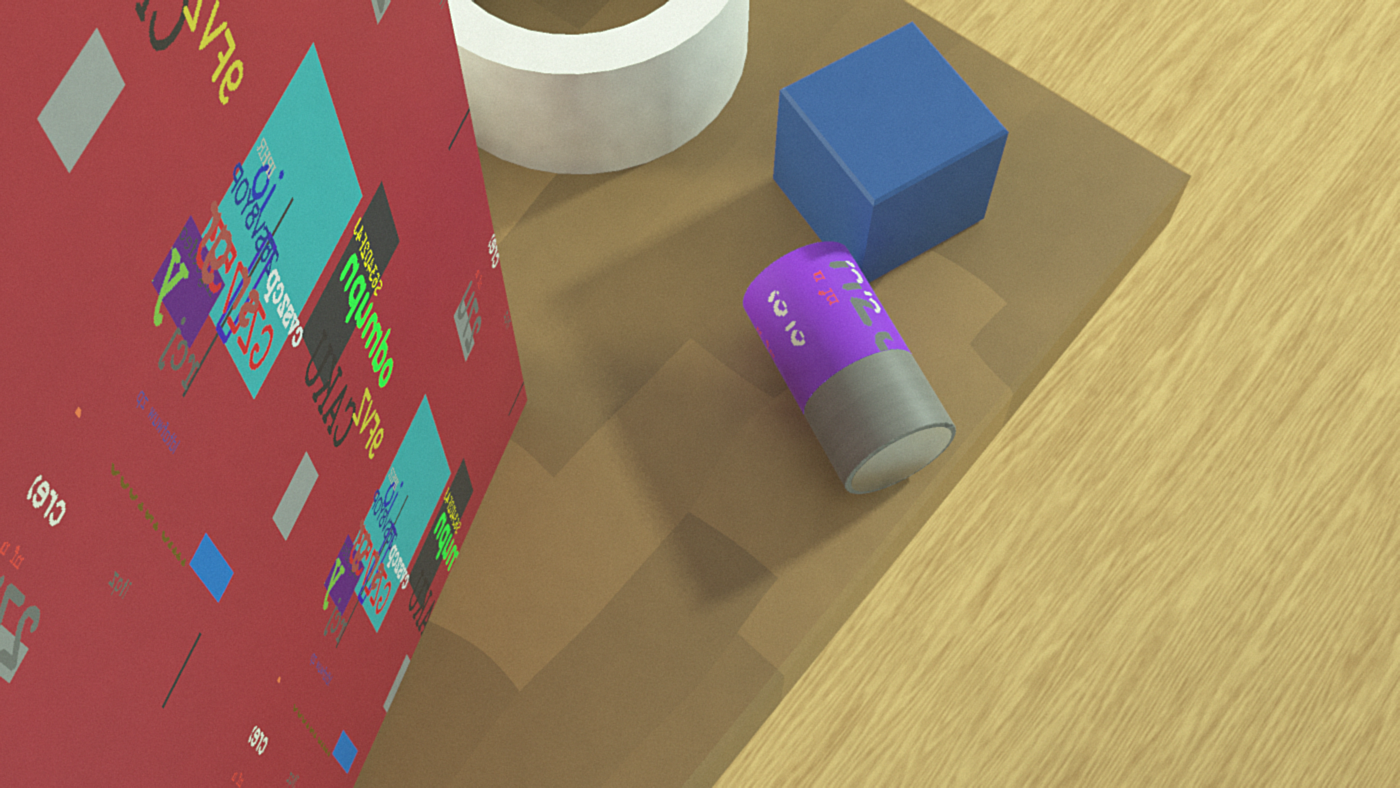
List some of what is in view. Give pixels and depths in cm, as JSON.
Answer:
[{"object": "cube", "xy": [887, 151], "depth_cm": 44.4}]

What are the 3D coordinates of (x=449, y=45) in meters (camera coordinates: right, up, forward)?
(-0.048, 0.067, 0.318)

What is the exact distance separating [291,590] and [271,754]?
0.042 m

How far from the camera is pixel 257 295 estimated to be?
26.9 cm

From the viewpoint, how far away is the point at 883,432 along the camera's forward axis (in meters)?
0.421

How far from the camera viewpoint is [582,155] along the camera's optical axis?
0.486 meters

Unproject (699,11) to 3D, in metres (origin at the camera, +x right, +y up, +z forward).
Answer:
(0.000, 0.106, 0.461)

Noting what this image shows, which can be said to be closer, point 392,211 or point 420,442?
point 392,211

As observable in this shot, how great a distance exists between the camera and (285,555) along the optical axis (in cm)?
31.7

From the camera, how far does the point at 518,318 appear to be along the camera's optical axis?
47.2 cm

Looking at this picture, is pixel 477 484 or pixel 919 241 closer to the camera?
pixel 477 484

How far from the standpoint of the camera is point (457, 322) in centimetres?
37.6

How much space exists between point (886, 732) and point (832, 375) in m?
0.844

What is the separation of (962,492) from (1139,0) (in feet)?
1.761

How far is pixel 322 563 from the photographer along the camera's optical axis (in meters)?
0.339

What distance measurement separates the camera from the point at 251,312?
0.883 feet

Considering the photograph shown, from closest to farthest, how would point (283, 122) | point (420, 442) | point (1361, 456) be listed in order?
1. point (283, 122)
2. point (420, 442)
3. point (1361, 456)

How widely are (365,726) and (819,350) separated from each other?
14.9cm
